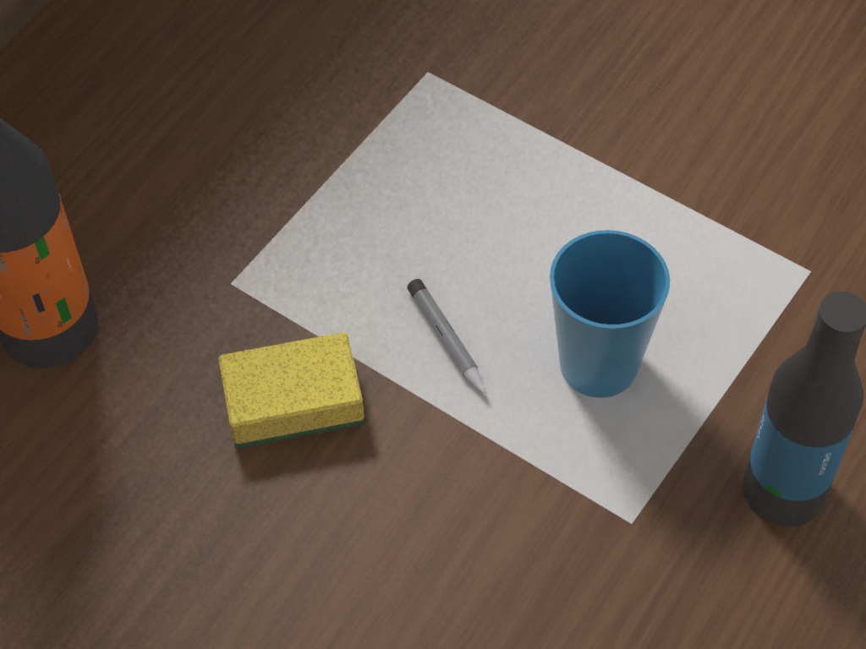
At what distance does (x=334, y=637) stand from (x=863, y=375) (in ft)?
1.460

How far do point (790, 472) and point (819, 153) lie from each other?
14.05 inches

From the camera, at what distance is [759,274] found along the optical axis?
4.394 feet

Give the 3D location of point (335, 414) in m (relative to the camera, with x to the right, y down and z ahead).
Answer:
(-0.071, 0.066, 1.247)

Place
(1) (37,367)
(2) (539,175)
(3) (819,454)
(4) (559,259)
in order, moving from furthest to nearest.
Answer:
1. (2) (539,175)
2. (1) (37,367)
3. (4) (559,259)
4. (3) (819,454)

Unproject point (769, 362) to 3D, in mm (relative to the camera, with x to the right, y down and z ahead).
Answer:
(255, 29, 1294)

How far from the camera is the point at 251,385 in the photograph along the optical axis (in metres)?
1.248

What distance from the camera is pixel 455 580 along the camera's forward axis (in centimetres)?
119.8

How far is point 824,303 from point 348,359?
37.4 centimetres

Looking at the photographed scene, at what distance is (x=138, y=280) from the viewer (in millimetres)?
1344

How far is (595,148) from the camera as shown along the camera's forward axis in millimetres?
1412

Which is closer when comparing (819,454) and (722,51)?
(819,454)

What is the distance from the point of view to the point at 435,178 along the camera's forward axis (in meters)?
1.396

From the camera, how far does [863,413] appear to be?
126.8 cm

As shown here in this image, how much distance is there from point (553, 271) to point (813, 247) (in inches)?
10.43

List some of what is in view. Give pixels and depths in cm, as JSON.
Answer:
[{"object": "sponge", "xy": [291, 389], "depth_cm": 124.6}, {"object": "cup", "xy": [605, 295], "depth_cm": 127.3}]

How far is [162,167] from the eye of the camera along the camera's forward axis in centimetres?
140.7

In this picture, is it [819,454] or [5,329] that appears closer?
[819,454]
